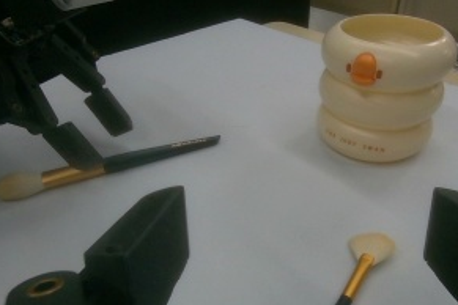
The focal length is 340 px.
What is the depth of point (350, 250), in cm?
22.5
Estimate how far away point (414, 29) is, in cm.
28.9
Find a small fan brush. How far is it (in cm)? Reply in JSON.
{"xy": [351, 290], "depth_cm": 19.5}
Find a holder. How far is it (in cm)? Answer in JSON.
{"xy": [387, 88], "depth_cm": 24.5}
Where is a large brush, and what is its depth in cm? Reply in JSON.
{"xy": [107, 165], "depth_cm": 28.5}
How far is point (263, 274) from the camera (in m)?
0.212
